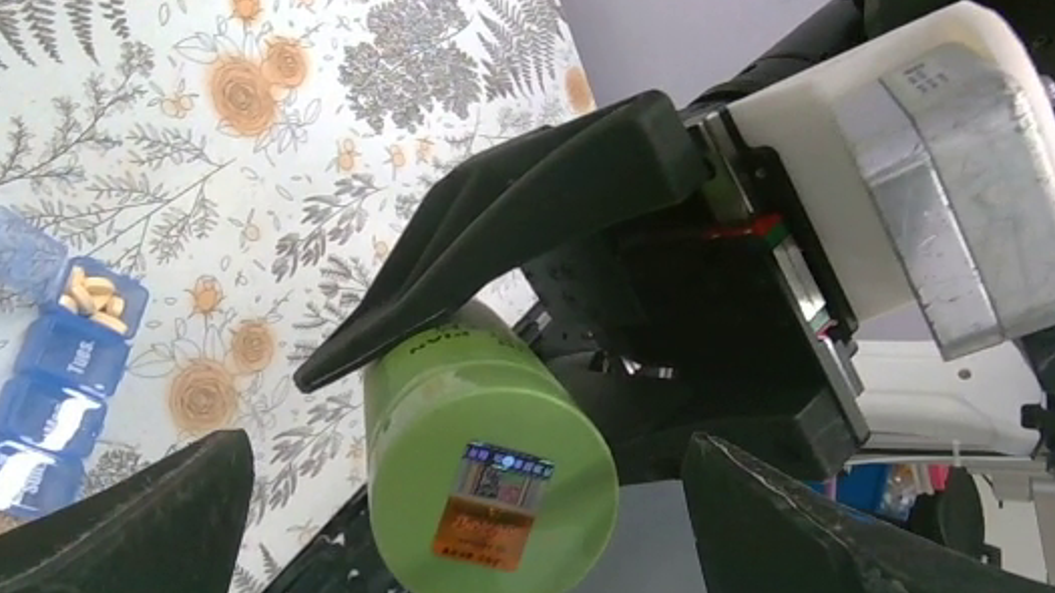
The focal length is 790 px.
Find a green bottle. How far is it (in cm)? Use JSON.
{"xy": [493, 473], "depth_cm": 15.1}
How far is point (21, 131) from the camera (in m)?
0.35
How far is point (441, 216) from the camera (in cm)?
23.0
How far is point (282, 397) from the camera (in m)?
0.45
